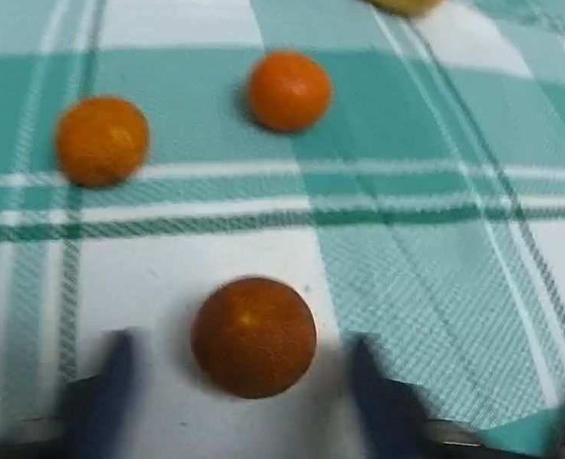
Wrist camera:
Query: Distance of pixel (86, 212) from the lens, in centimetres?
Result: 14 centimetres, roughly.
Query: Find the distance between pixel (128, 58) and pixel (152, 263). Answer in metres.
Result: Approximately 0.10 metres.
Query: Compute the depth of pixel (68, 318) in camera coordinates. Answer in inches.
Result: It's 5 inches away.
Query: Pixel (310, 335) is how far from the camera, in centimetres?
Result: I'd estimate 11 centimetres.
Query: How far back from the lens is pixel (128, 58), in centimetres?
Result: Its depth is about 19 centimetres.
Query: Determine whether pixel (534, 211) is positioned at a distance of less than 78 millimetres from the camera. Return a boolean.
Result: false
